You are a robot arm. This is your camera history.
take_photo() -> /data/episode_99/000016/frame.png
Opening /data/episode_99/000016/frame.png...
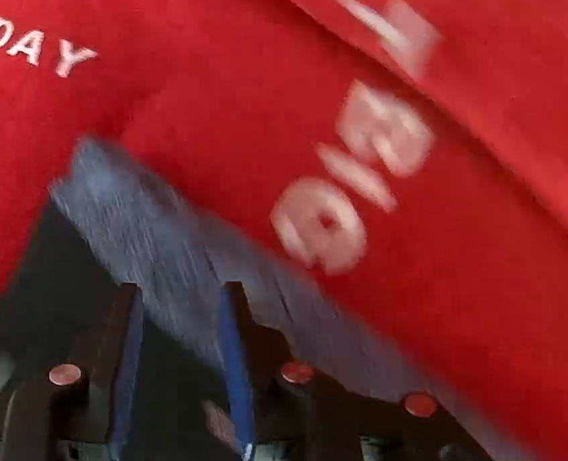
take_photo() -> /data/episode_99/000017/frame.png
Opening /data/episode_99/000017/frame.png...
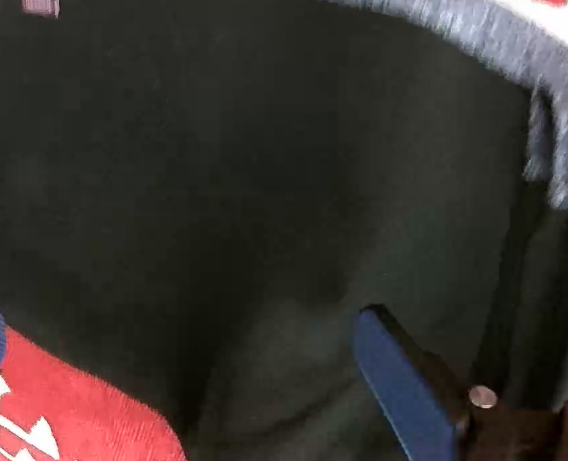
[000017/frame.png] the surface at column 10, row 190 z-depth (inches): 6.2
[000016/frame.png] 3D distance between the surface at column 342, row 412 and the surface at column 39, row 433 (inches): 2.2
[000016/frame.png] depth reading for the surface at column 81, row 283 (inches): 6.8
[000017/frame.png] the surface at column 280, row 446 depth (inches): 5.8
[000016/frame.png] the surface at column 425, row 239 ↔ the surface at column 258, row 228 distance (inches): 2.7
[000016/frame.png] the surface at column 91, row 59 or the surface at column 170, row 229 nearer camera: surface at column 170, row 229
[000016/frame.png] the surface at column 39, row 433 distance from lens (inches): 2.3
